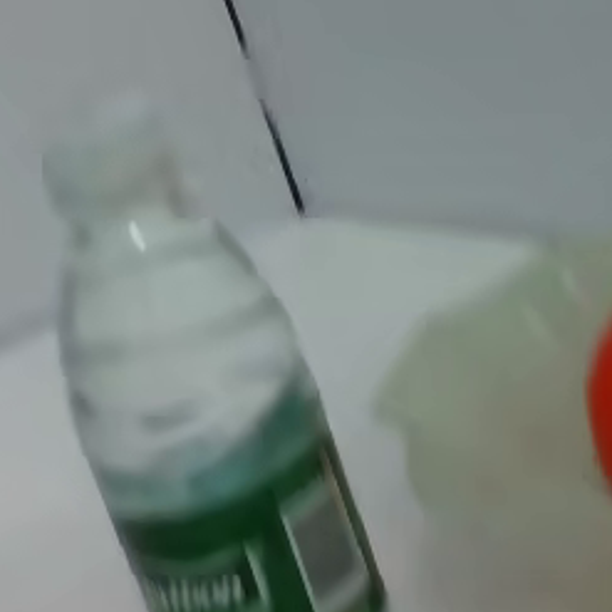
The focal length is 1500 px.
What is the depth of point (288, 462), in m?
0.37
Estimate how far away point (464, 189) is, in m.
0.79
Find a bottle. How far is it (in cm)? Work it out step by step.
Position in the image: (224, 501)
Endpoints: (100, 488), (322, 403)
Size in pixels = sqrt((322 - 100)^2 + (488 - 403)^2) = 238 px
True size: about 5.9 cm
Depth = focal length * true size / size in pixels = 1500 * 5.9 / 238 = 37.2 cm
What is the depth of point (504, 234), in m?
0.77
